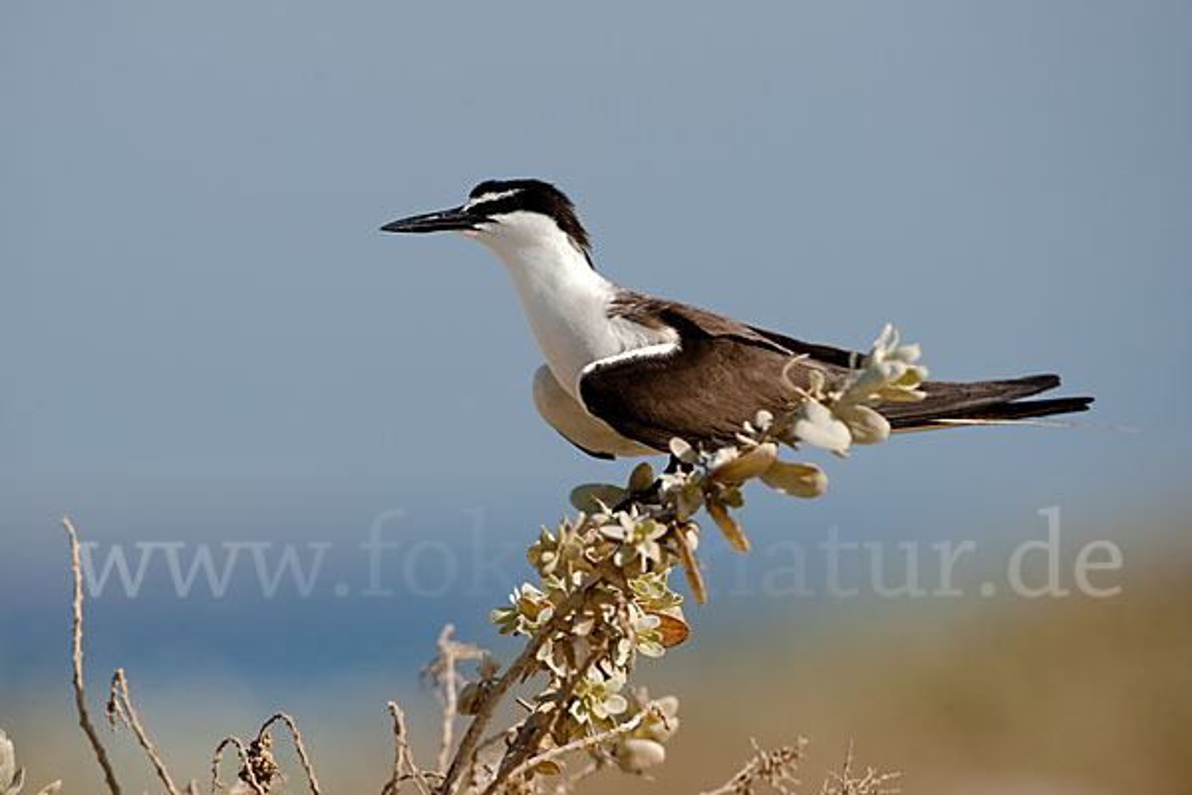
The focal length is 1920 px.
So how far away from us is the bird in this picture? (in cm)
Around 86.9 cm.
